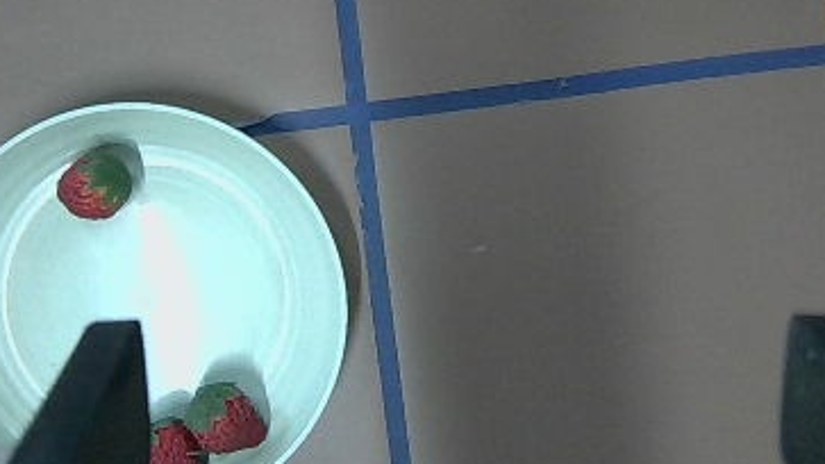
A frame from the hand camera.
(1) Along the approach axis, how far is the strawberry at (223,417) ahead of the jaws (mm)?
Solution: 298 mm.
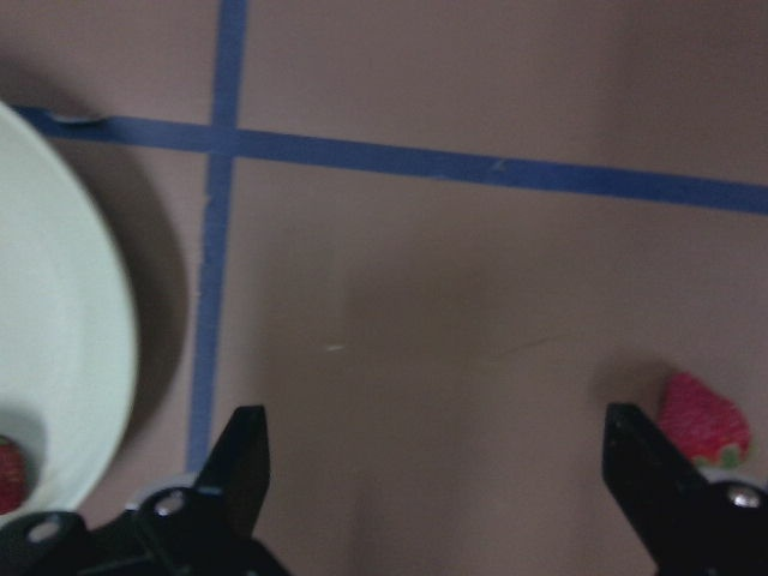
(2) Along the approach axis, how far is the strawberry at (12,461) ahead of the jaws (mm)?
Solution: 46 mm.
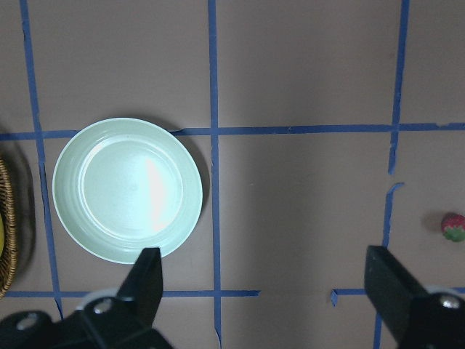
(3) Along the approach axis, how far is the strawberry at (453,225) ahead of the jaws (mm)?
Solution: 284 mm.
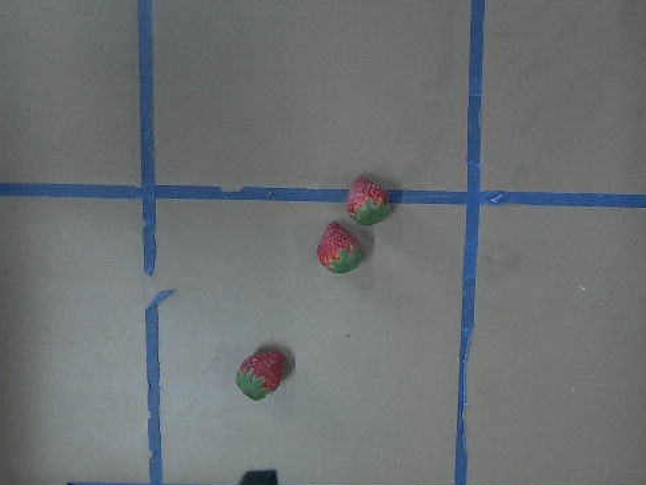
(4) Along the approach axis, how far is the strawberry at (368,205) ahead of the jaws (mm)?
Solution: 284 mm.
